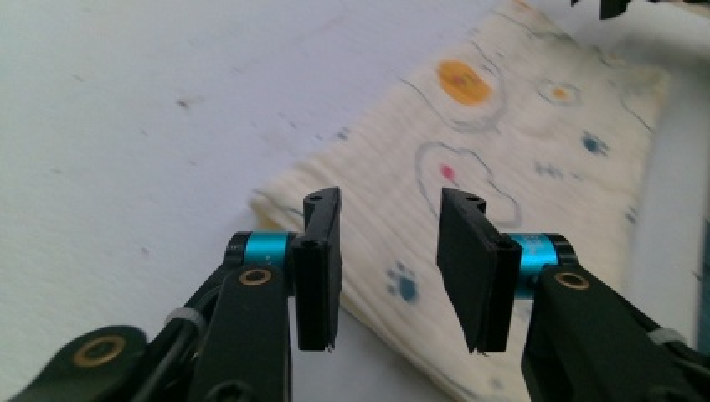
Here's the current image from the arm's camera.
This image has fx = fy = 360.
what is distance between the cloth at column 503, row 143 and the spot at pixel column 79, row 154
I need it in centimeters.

about 21.9 centimeters

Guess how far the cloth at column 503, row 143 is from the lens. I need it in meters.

about 0.215 meters

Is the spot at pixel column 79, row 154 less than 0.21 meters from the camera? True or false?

true

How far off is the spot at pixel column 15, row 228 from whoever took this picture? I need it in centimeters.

about 13.8 centimeters

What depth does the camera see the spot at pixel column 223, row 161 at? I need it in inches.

about 6.8 inches

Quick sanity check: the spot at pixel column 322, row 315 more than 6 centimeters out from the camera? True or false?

true

